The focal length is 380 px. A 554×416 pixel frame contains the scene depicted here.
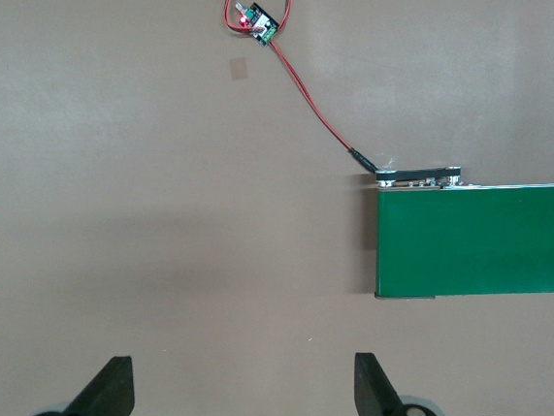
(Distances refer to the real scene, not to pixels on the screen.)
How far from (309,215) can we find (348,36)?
10.36 inches

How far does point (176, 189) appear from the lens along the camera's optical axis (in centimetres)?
58.3

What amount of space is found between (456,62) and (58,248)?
67.3 centimetres

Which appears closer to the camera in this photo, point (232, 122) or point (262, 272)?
point (232, 122)

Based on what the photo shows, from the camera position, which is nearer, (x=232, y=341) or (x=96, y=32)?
(x=96, y=32)

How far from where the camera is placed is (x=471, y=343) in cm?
60.9

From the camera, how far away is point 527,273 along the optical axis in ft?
1.673

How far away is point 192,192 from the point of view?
58.3cm

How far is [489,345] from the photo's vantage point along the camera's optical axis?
60.8cm

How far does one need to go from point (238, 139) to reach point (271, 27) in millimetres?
161

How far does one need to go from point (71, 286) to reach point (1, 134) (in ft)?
0.865

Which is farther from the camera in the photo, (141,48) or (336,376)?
(336,376)

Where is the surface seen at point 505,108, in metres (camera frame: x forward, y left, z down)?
(0.548, -0.329, -0.143)

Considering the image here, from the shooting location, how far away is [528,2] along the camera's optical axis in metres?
0.524

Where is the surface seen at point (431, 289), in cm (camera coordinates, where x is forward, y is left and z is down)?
(52.0, -21.4, 11.3)

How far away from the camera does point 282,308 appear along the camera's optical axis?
0.610 m

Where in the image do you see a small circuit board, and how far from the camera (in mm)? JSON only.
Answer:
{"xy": [259, 24], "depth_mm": 533}

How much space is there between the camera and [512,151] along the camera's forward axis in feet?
1.829
